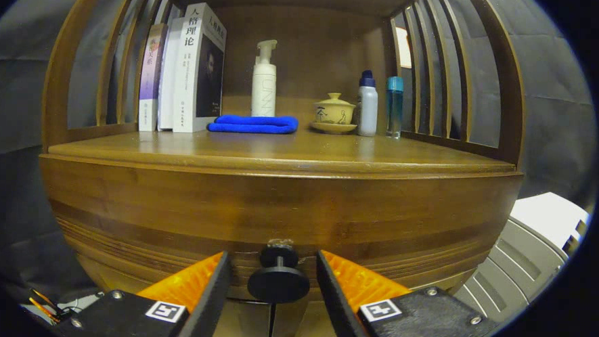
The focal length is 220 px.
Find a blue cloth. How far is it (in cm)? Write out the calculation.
Location: (228, 123)
Edges: (211, 123), (297, 125)
Span in the image = √((297 − 211)² + (125 − 123)²) = 86 px
Physical span ≈ 13.8 cm
Depth = focal length × physical span / span in the image = 220 × 13.8 / 86 = 35.3 cm
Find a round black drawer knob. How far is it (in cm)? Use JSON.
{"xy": [279, 285], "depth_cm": 11.4}
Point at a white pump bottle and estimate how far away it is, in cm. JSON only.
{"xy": [264, 69], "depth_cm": 36.1}
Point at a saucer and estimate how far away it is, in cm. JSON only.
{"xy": [330, 128], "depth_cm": 37.2}
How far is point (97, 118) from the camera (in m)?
0.248
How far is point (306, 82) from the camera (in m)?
0.465
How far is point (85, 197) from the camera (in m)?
0.160
